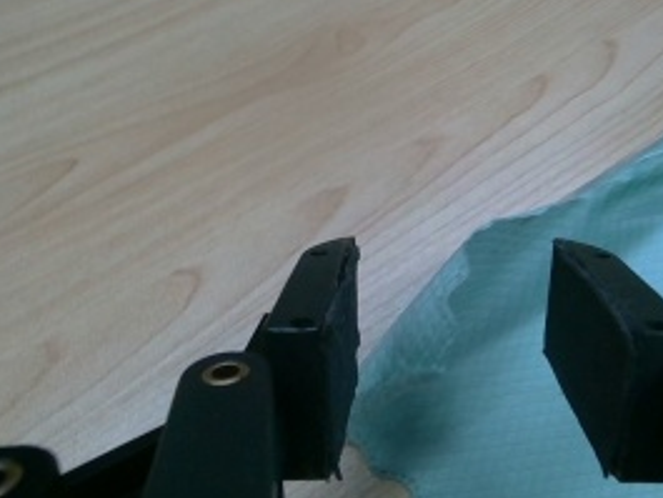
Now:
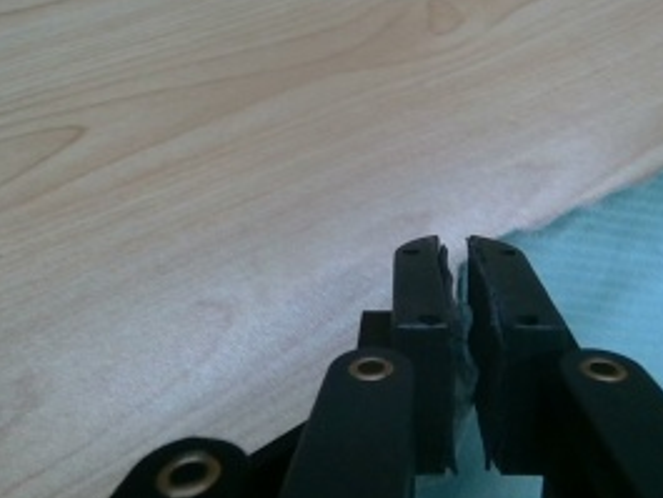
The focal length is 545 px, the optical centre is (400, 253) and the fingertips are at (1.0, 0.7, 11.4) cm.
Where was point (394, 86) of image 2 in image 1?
[313, 97]
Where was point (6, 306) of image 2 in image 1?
[29, 294]
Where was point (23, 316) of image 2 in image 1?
[43, 299]
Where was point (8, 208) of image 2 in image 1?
[24, 225]
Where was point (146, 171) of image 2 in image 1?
[127, 184]
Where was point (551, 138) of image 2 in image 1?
[439, 119]
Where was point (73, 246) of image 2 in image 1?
[76, 245]
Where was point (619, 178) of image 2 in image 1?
[493, 141]
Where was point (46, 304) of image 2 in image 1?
[59, 288]
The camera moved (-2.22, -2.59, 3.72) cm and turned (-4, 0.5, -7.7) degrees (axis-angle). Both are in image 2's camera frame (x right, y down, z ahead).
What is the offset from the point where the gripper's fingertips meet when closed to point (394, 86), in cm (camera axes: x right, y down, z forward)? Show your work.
Match in image 1: (313, 97)
Lens distortion: small
Corrected for the turn = (313, 97) rotated by (4, -0.5, 7.7) degrees = (331, 44)
Disparity in x = 331 - 394 = -63 px
Pixels from centre = 331 - 400 = -69 px
Depth = (focal length * move right - pixels from centre * move ahead) / disparity = (545 * (-2.22) - (-69) * 3.72) / (-63) = (-1209.9 - (-256.68)) / (-63) = -953.22 / (-63) = 15.1 cm
Right of the camera = (x - centre x) * depth / focal length = (394 - 400) * 15.1 / 545 = -0.2 cm
Down from the camera = (y - centre y) * depth / focal length = (86 - 253) * 15.1 / 545 = -4.6 cm
Offset = (right, down, depth) - fingertips = (-0.2, -4.6, 15.1) - (1.0, 0.7, 11.4) = (-1.2, -5.3, 3.7) cm
If I closed now, would that point be between the fingertips? no
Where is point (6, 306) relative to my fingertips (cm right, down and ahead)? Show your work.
Match in image 1: (29, 294)
Lens distortion: small
Corrected for the turn = (29, 294) rotated by (4, -0.5, 7.7) degrees = (22, 205)
Disparity in y = 205 - 306 = -101 px
Pixels from centre = 205 - 253 = -48 px
Depth = (focal length * move down - pixels from centre * move ahead) / disparity = (545 * (-2.59) - (-48) * 3.72) / (-101) = (-1411.55 - (-178.56)) / (-101) = -1232.99 / (-101) = 12.2 cm
Right of the camera = (x - centre x) * depth / focal length = (6 - 400) * 12.2 / 545 = -8.8 cm
Down from the camera = (y - centre y) * depth / focal length = (306 - 253) * 12.2 / 545 = 1.2 cm
Offset = (right, down, depth) - fingertips = (-8.8, 1.2, 12.2) - (1.0, 0.7, 11.4) = (-9.8, 0.5, 0.8) cm
If I closed now, would that point be between the fingertips? no
